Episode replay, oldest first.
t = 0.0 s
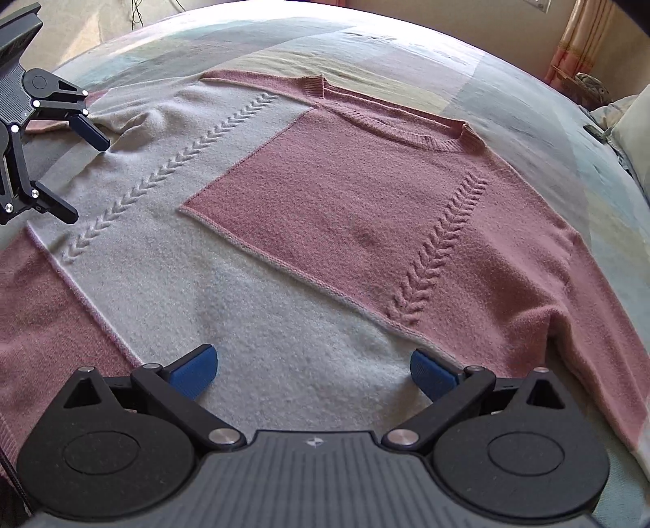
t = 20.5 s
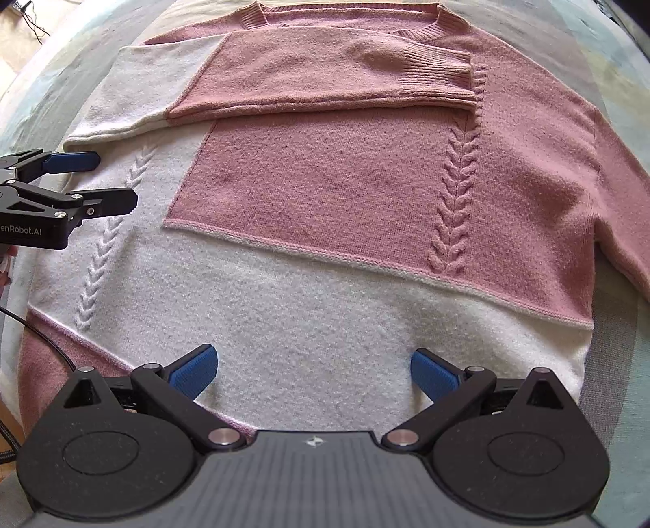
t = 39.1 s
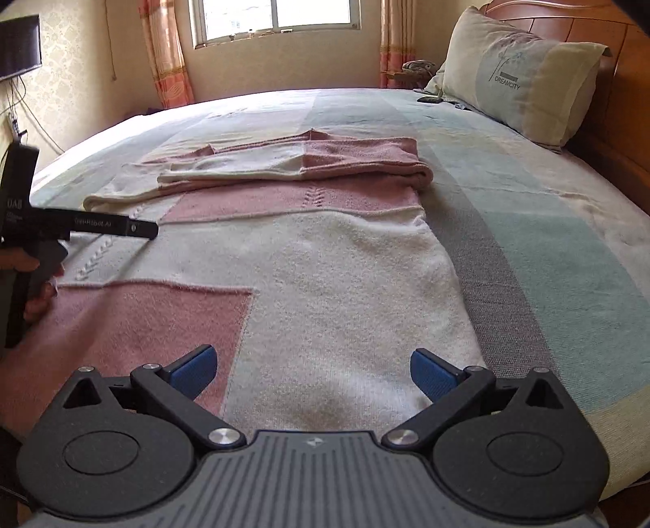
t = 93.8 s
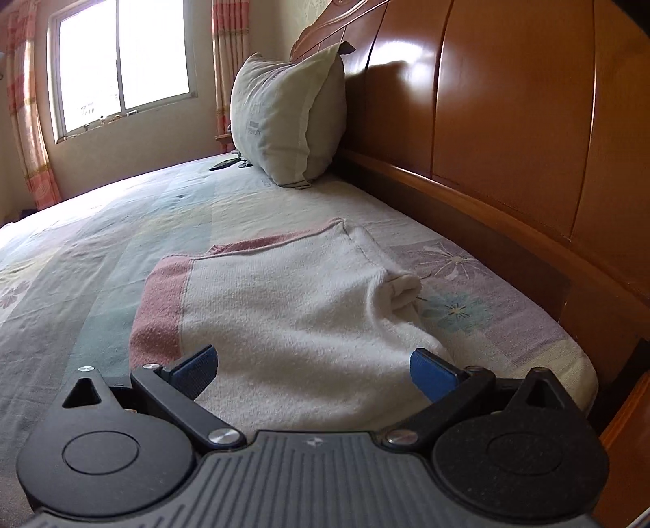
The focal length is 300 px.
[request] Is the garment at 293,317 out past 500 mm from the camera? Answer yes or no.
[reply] no
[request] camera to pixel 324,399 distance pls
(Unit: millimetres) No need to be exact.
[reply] 152 mm
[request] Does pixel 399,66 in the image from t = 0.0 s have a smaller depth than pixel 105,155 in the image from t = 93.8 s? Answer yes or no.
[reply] yes
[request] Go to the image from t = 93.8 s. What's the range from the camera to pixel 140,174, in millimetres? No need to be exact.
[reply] 2115 mm
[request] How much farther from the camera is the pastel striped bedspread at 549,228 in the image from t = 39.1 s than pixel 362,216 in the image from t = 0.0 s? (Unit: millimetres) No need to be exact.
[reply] 48 mm
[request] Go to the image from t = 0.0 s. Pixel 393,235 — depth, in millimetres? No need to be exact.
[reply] 204 mm
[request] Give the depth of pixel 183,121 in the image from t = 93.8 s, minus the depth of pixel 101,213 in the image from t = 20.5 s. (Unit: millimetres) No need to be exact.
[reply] 1900 mm
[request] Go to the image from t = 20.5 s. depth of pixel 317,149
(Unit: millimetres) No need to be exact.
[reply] 175 mm
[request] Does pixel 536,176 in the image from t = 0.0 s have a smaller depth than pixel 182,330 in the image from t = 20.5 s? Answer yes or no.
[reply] no
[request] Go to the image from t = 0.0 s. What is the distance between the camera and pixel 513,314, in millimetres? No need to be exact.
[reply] 172 mm
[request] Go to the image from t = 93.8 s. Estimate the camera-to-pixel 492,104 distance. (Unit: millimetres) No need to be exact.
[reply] 263 mm
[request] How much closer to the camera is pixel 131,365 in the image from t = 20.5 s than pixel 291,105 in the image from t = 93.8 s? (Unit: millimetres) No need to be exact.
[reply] 412 mm
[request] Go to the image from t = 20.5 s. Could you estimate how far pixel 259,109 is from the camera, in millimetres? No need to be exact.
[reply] 183 mm
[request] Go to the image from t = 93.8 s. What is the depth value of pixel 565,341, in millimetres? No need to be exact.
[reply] 196 mm
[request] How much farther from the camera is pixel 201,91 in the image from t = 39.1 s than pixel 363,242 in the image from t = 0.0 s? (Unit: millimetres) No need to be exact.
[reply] 1924 mm
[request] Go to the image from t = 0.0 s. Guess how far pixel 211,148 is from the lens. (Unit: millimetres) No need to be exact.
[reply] 250 mm
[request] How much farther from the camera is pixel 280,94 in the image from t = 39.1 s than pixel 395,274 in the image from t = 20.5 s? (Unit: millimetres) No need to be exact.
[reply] 1025 mm
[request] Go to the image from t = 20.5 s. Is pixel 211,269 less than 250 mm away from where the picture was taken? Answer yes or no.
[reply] yes
